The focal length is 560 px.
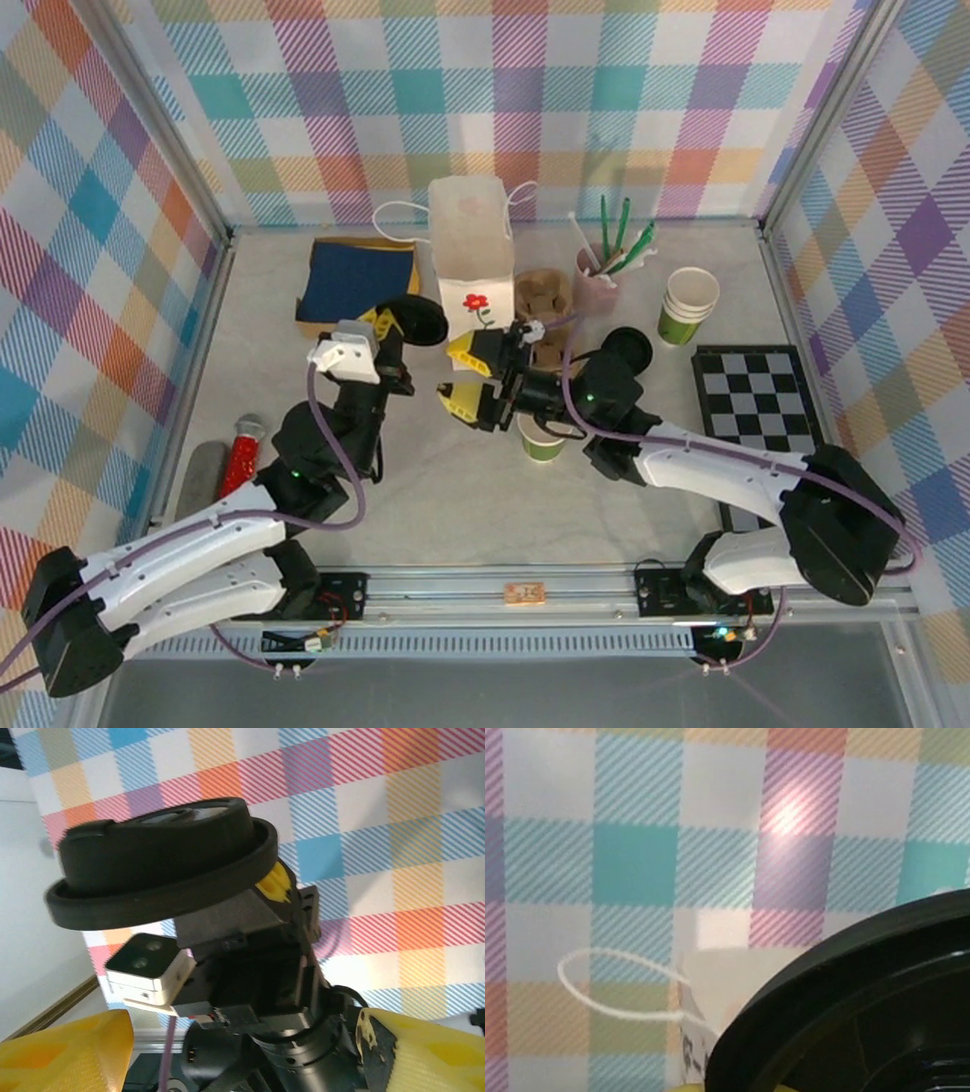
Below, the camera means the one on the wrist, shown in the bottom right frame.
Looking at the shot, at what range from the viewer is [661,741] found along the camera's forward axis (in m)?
0.567

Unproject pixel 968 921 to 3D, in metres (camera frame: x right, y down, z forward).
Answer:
(0.031, 0.001, 0.071)

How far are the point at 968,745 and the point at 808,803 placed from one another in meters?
0.201

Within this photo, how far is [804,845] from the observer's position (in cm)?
62.5

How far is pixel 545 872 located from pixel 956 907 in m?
0.551

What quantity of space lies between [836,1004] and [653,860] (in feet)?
1.758

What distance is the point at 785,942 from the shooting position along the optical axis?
65.0 cm

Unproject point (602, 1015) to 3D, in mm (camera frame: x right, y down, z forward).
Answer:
(-140, 118, 628)

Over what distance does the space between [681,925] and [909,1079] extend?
0.537 m

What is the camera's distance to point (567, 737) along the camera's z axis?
54.9 cm

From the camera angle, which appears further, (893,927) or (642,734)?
(642,734)

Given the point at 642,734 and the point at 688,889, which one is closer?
the point at 642,734

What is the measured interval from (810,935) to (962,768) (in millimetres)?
258

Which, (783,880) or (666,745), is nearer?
(666,745)

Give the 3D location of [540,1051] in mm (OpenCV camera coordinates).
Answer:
(-209, 157, 623)

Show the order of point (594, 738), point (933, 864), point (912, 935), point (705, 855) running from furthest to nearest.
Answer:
point (933, 864), point (705, 855), point (594, 738), point (912, 935)

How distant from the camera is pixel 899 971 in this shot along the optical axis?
70 mm

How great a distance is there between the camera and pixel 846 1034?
89 millimetres

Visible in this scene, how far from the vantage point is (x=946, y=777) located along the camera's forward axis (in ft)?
2.092

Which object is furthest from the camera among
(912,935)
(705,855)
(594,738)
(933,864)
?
(933,864)

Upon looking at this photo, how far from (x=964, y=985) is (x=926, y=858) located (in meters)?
0.608

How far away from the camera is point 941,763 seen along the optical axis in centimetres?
63.3

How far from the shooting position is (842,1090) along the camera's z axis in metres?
0.091
